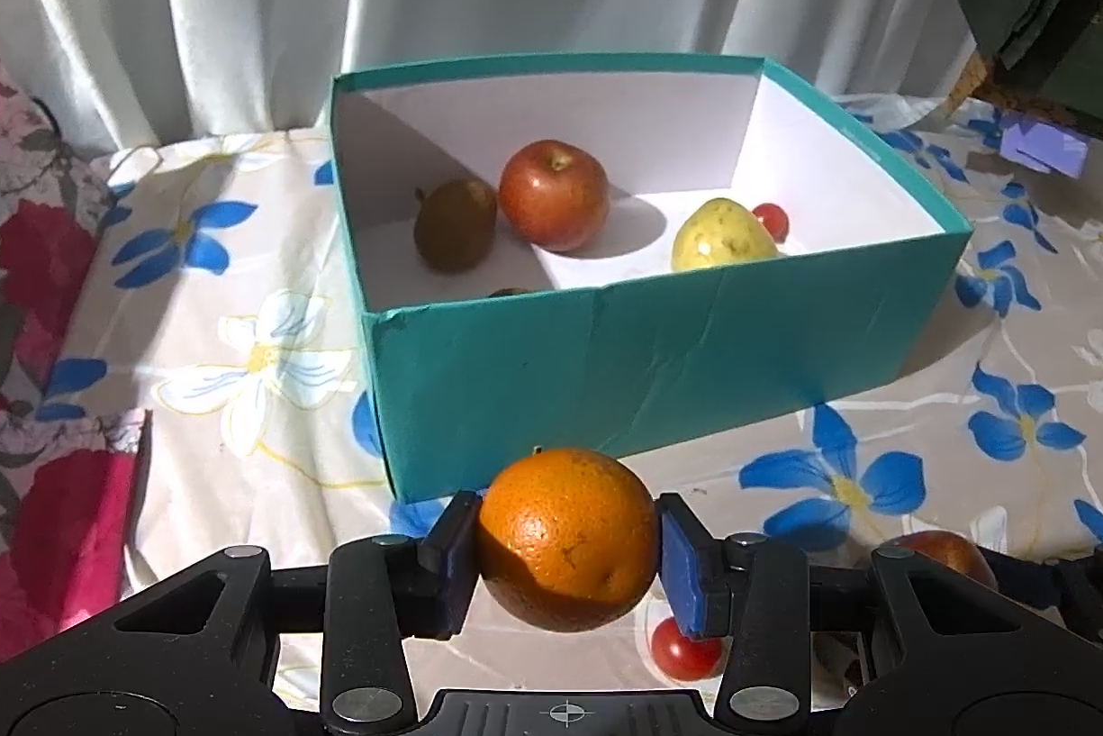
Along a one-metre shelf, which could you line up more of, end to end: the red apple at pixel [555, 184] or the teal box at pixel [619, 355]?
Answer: the red apple
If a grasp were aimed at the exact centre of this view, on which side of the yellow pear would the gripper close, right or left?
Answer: left
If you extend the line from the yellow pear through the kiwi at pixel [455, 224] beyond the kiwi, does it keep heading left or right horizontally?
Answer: left
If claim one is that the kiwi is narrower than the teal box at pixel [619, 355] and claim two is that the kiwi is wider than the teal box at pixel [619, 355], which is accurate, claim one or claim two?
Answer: claim one
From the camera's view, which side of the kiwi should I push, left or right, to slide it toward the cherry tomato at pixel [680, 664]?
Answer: left
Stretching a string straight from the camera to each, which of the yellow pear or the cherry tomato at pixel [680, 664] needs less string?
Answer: the cherry tomato
